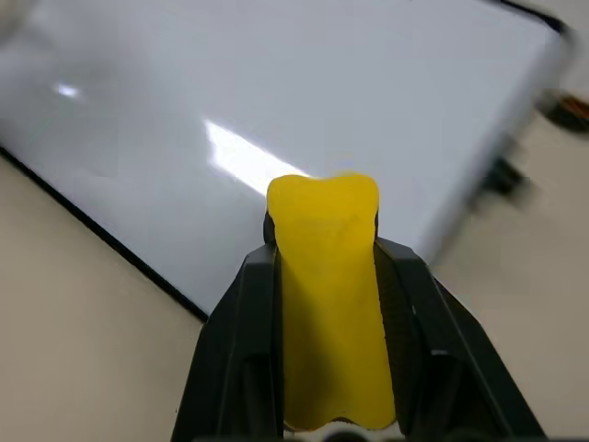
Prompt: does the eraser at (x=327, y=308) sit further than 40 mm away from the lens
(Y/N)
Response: Y

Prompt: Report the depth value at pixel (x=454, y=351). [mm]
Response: About 62 mm.

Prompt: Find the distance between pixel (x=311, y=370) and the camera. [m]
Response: 0.085 m or so.

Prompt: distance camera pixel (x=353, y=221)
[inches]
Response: Maybe 3.8 in.

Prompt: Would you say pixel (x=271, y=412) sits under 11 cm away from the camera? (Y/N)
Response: Y

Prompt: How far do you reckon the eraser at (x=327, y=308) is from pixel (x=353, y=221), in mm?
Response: ~25 mm

